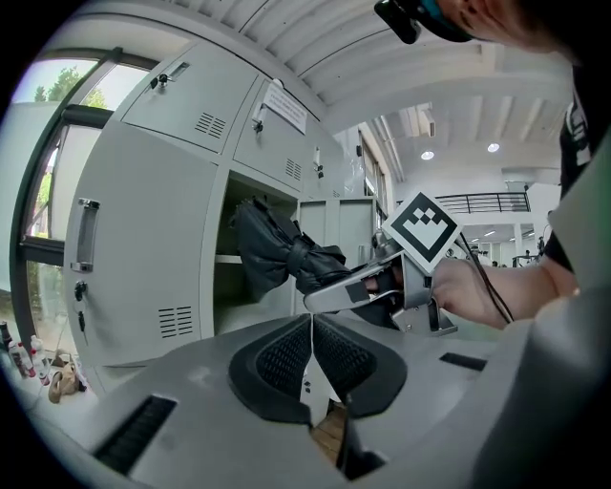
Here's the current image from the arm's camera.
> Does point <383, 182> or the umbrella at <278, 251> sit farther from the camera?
The more distant is point <383, 182>.
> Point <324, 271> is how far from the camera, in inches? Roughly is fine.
Maybe 7in.
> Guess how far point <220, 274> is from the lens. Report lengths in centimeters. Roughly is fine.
About 64cm from the camera.
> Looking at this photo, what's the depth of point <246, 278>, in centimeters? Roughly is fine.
It's about 72cm away.
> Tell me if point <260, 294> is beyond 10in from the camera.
yes
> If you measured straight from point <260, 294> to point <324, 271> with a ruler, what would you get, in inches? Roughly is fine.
Just about 21in.
